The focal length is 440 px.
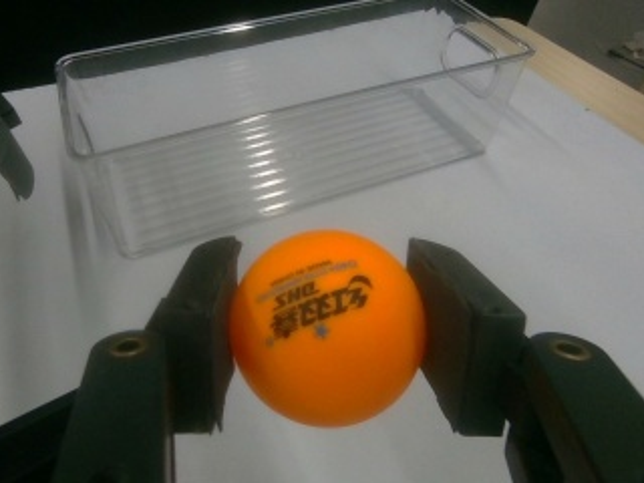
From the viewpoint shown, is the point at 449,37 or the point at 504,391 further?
the point at 449,37

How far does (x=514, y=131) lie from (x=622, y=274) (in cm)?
12.8

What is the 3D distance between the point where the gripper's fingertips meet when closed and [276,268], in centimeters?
4.2

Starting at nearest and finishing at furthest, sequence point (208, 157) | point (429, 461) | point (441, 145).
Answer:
1. point (429, 461)
2. point (208, 157)
3. point (441, 145)

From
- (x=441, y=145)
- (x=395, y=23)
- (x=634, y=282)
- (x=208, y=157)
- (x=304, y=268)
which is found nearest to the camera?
(x=304, y=268)

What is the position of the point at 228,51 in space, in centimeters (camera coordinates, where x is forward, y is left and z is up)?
(27.3, 6.0, 12.1)

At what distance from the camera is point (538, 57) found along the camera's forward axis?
45.1 cm

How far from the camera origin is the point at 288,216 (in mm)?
264

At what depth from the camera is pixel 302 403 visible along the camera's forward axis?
0.068 meters

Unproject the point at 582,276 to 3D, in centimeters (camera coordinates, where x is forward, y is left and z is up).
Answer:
(25.2, -14.1, -1.9)

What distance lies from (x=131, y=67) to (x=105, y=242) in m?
0.107

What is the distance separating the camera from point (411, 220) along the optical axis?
269 millimetres

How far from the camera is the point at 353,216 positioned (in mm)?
268

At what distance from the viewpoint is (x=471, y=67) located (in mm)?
244

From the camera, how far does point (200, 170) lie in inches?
8.55

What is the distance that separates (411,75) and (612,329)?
228mm

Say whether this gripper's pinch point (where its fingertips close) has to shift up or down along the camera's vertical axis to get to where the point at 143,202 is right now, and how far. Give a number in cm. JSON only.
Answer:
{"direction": "up", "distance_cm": 3.0}

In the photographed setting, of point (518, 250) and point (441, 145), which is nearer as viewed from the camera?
point (518, 250)

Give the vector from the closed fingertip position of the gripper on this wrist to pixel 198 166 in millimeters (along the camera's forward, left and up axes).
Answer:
(100, 60, 46)

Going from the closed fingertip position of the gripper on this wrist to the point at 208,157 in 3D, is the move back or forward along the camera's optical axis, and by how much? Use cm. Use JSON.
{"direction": "forward", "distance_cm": 9.9}

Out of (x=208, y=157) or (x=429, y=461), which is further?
(x=208, y=157)

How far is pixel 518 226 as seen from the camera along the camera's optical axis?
0.894ft

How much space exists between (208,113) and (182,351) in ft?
0.868

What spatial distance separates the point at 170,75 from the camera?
0.266m

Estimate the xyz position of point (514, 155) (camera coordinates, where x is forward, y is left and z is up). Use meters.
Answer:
(0.315, -0.132, 0.059)

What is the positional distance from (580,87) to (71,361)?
0.463m

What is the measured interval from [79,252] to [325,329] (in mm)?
219
